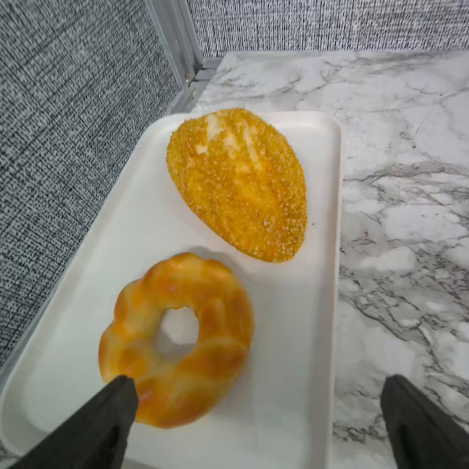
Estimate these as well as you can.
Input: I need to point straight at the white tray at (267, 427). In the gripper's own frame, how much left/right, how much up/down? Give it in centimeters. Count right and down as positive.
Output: [0.8, 7.6]
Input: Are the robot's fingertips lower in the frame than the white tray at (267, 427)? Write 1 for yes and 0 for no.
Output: 0
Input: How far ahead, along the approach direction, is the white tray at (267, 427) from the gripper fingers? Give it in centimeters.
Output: 3.0
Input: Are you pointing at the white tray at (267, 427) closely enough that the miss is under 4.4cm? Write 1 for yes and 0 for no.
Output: 0
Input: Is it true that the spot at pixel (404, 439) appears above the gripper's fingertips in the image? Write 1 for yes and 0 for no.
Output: 0
